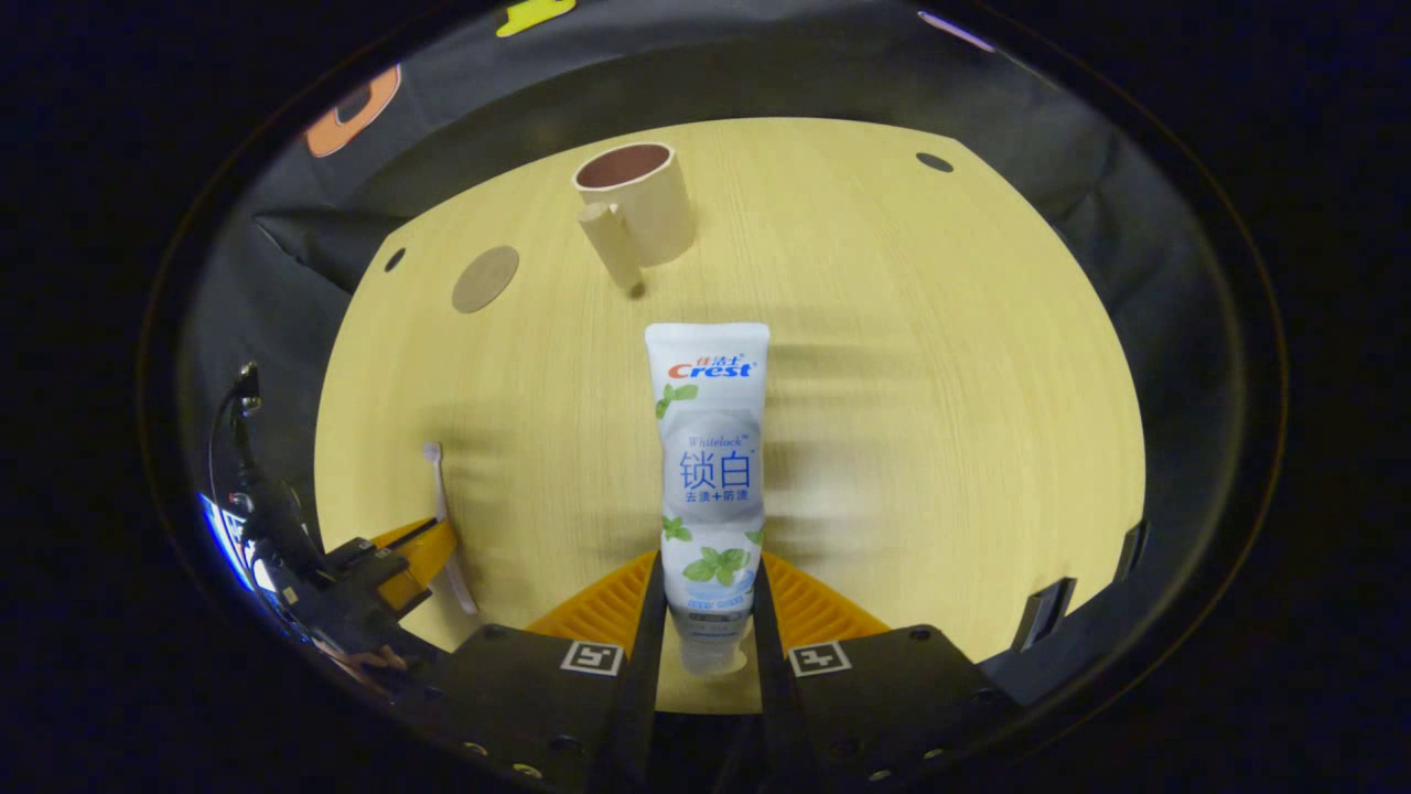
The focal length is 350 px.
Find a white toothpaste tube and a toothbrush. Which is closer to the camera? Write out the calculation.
White toothpaste tube: pixel (708, 356), depth ≈ 12.1 cm
Toothbrush: pixel (433, 444), depth ≈ 25.5 cm
Depths: 12.1 < 25.5
Answer: white toothpaste tube
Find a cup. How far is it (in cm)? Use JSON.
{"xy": [634, 218], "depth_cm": 22.7}
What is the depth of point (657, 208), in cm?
22.6
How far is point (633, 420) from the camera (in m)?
0.238
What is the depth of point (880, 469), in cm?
20.5
